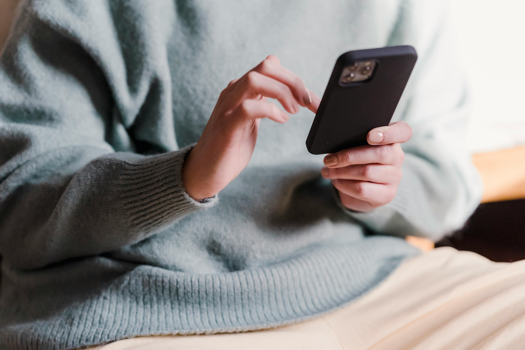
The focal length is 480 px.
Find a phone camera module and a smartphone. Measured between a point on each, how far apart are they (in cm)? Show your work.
Phone camera module: pixel (357, 72), depth ≈ 48.5 cm
Smartphone: pixel (359, 96), depth ≈ 51.3 cm
Difference in the image plane ≈ 2.2 cm
Depth difference = 51.3 − 48.5 = 2.8 cm
Distance = √(difference in the image plane² + depth difference²) = √(2.2² + 2.8²) = 3.6 cm
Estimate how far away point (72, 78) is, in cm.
65.5
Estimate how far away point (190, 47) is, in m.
0.711
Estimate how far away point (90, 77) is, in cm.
67.5
